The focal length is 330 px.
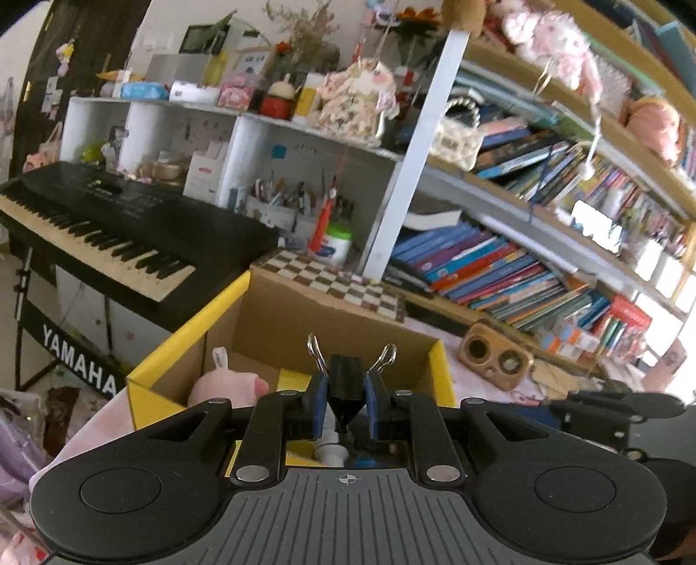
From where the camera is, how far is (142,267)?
466mm

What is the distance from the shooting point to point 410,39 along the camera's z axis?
0.63 metres

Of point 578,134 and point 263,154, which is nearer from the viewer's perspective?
point 578,134

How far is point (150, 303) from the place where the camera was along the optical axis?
0.42m

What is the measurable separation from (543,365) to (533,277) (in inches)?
8.46

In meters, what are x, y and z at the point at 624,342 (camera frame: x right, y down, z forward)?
(0.767, 0.119, 0.661)

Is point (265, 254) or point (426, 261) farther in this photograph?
point (426, 261)

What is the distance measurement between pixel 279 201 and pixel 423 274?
405 mm

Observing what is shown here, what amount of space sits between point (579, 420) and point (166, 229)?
0.68 m

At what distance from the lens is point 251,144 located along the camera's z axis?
2.469ft

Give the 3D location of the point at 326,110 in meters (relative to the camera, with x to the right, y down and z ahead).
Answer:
(-0.045, -0.367, 0.553)

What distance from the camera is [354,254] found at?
2.551 ft

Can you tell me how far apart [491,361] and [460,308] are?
21.4 cm

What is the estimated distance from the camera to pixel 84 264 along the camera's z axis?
42.1 centimetres

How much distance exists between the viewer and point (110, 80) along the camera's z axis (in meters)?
0.67

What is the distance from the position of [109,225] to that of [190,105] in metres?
0.37

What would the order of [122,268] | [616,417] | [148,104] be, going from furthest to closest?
1. [148,104]
2. [122,268]
3. [616,417]

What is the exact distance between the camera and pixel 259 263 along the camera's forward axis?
561 mm

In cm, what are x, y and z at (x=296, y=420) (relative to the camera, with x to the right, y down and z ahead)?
(-1.5, 3.5, 9.0)

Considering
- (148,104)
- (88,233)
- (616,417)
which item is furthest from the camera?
(148,104)

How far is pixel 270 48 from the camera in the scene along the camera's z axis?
69.8 centimetres

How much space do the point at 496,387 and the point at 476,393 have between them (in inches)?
2.66

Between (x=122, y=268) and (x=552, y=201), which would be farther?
(x=552, y=201)
